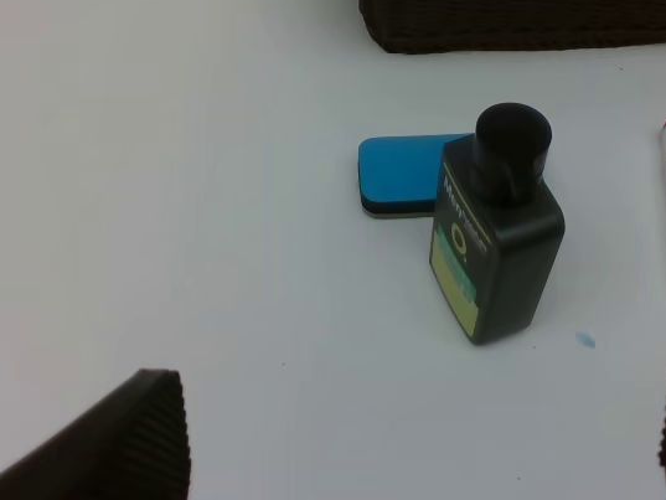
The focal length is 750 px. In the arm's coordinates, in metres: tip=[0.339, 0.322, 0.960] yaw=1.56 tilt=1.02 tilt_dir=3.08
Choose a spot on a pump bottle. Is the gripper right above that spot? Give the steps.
Pump bottle: pixel (497, 240)
Spot straight below the gripper: below the picture
Error right in the picture ≈ 0.051 m
Error up in the picture ≈ 0.127 m
Picture right, in the arm's axes = (cos(yaw), sin(yaw)) = (cos(1.56), sin(1.56)) = (0.011, 1.000)
Picture up, in the arm's axes = (-sin(yaw), cos(yaw)) = (-1.000, 0.011)
Move = error right × picture right + error up × picture up = 0.051 × (0.011, 1.000) + 0.127 × (-1.000, 0.011) = (-0.126, 0.052) m
Goal = tip + move = (0.339, 0.322) + (-0.126, 0.052) = (0.213, 0.374) m
Distance to move = √((-0.126)² + 0.052²) = 0.136 m
Lined up (within 0.02 m)? 0.136 ≥ 0.02, so no
